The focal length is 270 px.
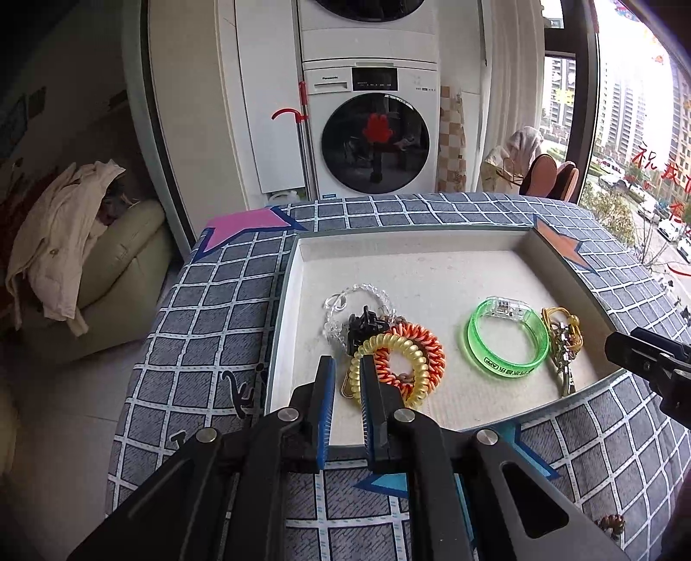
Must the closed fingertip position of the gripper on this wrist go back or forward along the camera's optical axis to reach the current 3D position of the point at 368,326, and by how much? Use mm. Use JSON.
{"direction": "forward", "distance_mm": 59}

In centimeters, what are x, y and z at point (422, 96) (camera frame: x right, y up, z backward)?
(33.1, 88.9, -91.4)

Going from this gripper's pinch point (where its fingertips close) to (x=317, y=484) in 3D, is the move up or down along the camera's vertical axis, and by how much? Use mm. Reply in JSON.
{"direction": "down", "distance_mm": 81}

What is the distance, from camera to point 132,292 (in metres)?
0.666

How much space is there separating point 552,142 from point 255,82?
1531 mm

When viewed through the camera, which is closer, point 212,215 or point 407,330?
point 407,330

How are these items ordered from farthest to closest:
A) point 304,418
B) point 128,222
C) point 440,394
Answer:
point 128,222, point 440,394, point 304,418

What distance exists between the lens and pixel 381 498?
0.124 m

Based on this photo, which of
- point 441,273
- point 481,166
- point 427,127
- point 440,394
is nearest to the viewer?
point 440,394

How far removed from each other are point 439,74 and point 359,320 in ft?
4.121

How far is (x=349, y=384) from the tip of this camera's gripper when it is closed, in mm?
54

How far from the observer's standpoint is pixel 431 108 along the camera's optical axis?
0.958 metres

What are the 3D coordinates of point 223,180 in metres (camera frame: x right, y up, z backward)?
(-0.447, 0.414, -0.819)

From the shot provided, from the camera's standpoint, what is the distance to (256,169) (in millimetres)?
1094

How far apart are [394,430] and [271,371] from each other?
105 mm

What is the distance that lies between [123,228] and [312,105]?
2.869 ft

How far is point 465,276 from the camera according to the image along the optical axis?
25.9 centimetres

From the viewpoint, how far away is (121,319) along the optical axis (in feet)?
2.261

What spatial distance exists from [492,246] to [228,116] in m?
0.865

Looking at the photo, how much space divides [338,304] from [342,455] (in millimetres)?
135

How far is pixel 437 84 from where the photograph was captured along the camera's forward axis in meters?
0.875

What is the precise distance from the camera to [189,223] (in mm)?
907

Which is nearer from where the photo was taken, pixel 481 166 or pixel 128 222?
pixel 128 222

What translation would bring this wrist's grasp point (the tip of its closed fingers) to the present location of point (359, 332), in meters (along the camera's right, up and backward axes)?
(0.008, 0.008, -0.061)

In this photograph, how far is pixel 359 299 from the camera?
0.244m

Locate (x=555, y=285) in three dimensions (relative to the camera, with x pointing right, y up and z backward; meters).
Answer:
(0.233, 0.011, -0.235)

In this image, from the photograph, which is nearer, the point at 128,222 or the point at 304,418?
the point at 304,418
